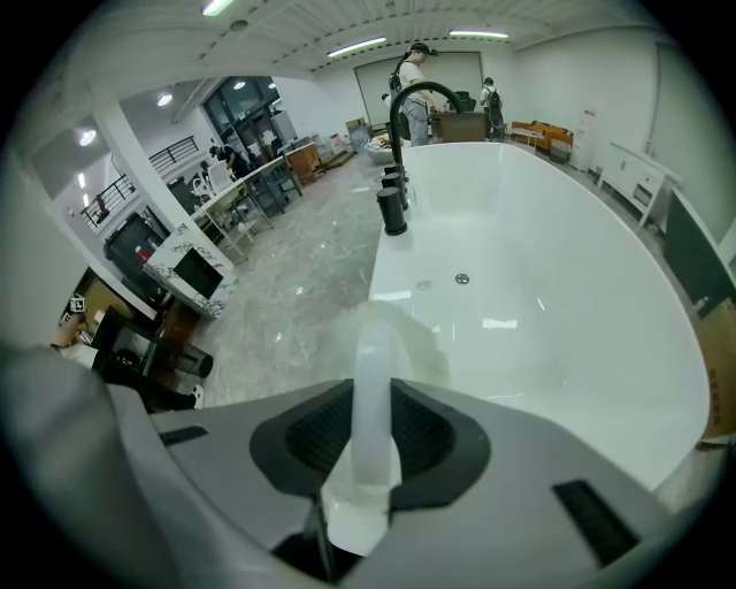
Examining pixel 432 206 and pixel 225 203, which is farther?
pixel 225 203

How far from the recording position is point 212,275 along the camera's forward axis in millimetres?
1254

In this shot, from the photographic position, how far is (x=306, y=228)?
5.880 feet

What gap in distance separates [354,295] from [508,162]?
1.216m

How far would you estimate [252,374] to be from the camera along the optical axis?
86.5 cm

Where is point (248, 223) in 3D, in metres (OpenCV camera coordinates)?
(-1.587, -0.928, 1.871)

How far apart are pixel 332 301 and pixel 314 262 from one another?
18.93 inches

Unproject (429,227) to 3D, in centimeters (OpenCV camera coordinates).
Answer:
(35.3, -42.6, 101.0)

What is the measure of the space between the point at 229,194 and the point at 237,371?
190.9 cm

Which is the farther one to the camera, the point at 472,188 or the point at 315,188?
the point at 315,188

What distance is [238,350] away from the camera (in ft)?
3.292

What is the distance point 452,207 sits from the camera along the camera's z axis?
99.4cm

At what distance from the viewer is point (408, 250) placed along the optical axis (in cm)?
31.1

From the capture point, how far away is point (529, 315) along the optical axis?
0.554 meters

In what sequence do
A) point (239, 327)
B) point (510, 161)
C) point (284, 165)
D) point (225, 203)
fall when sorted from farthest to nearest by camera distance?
point (284, 165)
point (225, 203)
point (239, 327)
point (510, 161)

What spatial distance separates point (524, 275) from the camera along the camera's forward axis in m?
0.643

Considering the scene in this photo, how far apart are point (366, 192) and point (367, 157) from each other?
2.490m
